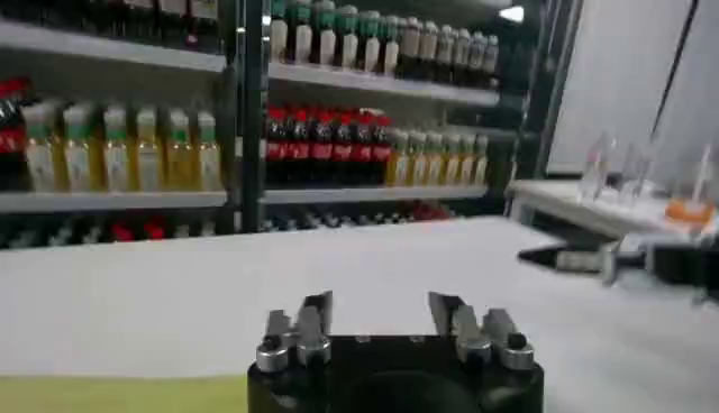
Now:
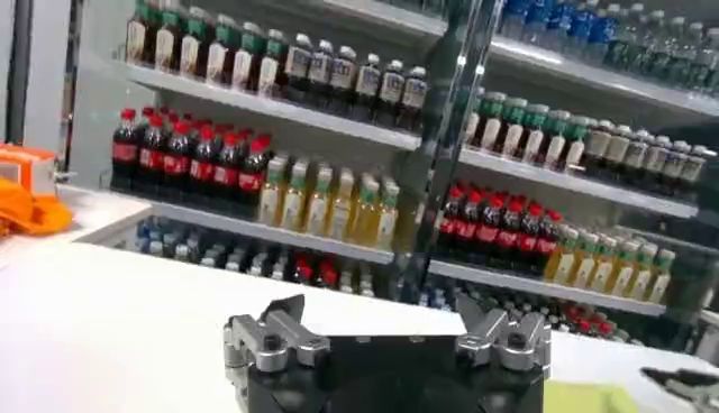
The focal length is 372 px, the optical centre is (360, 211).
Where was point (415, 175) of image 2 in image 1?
[227, 101]
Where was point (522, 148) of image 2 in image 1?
[340, 56]
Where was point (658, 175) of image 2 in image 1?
[466, 68]
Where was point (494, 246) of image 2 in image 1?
[332, 163]
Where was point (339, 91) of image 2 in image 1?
[101, 5]
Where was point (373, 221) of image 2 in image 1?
[193, 162]
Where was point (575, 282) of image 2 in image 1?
[413, 181]
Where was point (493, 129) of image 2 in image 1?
[305, 38]
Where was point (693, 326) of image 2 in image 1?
[505, 197]
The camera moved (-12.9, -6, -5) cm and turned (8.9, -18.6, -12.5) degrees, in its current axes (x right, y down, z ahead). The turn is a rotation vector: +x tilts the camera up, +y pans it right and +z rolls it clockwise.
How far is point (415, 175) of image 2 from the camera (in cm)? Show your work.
Same point in image 1: (227, 101)
Lens distortion: small
Without the rotation = (227, 101) rotated by (-8.9, 18.6, 12.5) degrees = (373, 154)
Disparity in x = 373 - 415 = -42 px
Pixels from centre = 373 - 360 = 13 px
Depth = (focal length * move right - pixels from centre * move ahead) / disparity = (372 * (-12.9) - 13 * (-5)) / (-42) = (-4798.8 - (-65)) / (-42) = -4733.8 / (-42) = 112.7 cm
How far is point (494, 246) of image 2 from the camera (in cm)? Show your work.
Same point in image 1: (332, 163)
Lens distortion: small
Without the rotation = (332, 163) rotated by (-8.9, 18.6, 12.5) degrees = (459, 229)
Disparity in x = 459 - 494 = -35 px
Pixels from centre = 459 - 360 = 99 px
Depth = (focal length * move right - pixels from centre * move ahead) / disparity = (372 * (-12.9) - 99 * (-5)) / (-35) = (-4798.8 - (-495)) / (-35) = -4303.8 / (-35) = 123.0 cm
